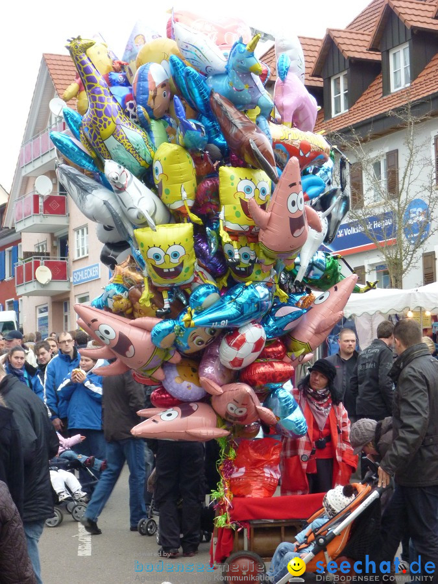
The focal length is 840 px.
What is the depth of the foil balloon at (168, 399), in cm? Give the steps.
Opposite edges: (150, 402), (183, 402)
True span ≈ 26.9 cm
Apparent span = 183 − 150 = 33 px
Depth = focal length × true span ÷ apparent span = 840 × 26.9 ÷ 33 = 684.7 cm
